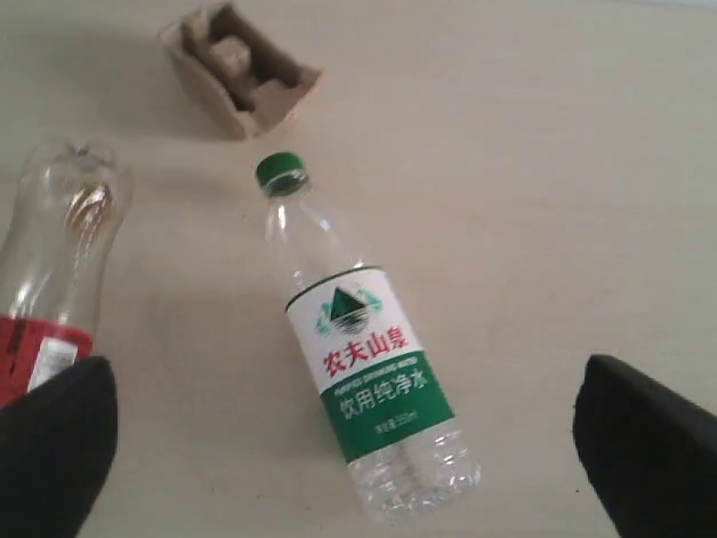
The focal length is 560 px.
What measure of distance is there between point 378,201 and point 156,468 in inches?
8.71

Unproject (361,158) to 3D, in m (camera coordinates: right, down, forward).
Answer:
(0.002, -0.083, 0.420)

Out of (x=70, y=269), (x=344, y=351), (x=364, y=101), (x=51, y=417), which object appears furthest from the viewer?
(x=364, y=101)

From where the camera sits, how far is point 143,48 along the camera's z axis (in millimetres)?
443

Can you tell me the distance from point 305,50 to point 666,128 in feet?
1.002

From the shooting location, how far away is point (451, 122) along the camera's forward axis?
44.4 cm

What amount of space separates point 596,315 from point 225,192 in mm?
270

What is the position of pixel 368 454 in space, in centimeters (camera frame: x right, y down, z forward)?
(0.5, 9.0, 28.1)

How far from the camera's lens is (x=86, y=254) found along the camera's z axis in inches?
14.31

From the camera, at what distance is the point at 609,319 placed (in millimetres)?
388

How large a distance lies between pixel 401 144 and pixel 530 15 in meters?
0.200

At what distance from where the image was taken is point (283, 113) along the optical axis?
1.250ft

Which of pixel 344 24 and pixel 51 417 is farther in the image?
pixel 344 24

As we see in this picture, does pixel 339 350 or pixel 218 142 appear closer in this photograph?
pixel 339 350

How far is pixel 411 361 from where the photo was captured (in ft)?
0.972

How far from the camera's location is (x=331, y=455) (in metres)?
0.332

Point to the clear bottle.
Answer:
(48,281)

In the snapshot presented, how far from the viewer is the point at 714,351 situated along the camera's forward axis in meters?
0.387
